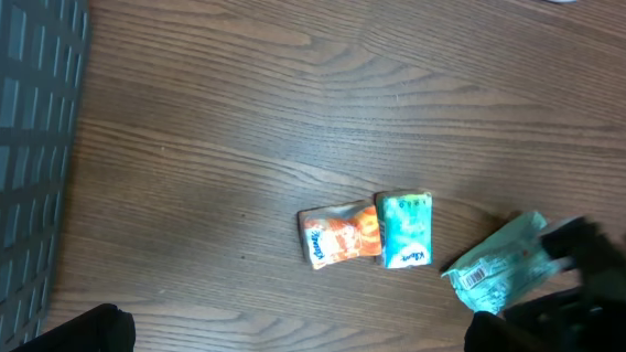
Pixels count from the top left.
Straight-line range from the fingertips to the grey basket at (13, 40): 20.8 cm.
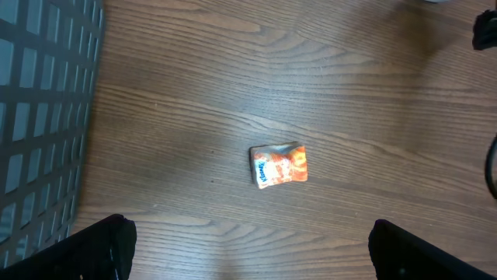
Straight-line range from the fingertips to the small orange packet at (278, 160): 24.9 cm.
